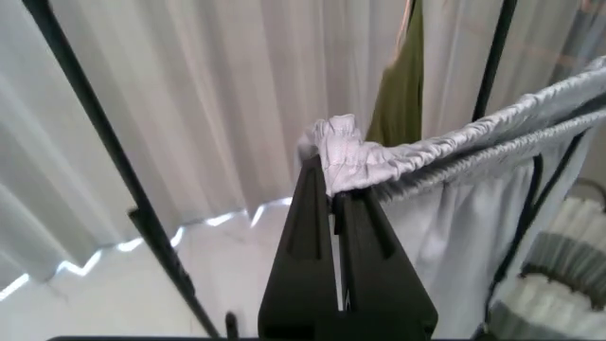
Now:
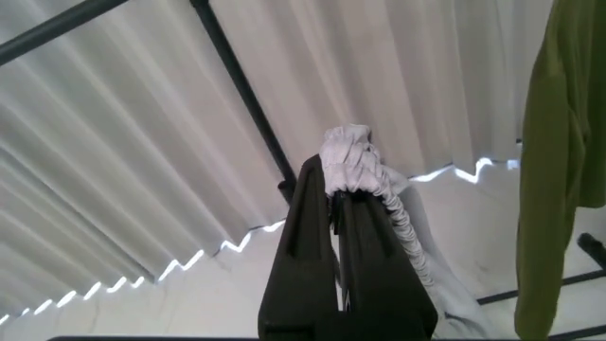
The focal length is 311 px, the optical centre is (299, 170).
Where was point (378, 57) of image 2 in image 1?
[256, 84]
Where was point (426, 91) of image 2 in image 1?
[297, 122]
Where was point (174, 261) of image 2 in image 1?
out of view
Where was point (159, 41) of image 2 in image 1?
out of view
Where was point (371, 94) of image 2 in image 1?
[247, 117]
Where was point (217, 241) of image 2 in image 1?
[52, 262]
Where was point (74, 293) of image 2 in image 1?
out of view
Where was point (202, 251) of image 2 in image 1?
[27, 276]
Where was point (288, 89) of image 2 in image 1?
[160, 99]
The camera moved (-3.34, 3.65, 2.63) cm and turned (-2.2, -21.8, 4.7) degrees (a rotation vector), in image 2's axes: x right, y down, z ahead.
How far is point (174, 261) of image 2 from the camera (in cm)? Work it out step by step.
Match in image 1: out of view, so can't triangulate
Estimated depth ≈ 167.0 cm
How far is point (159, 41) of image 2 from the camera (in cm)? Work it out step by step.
Match in image 1: out of view, so can't triangulate
Estimated depth ≈ 106.2 cm
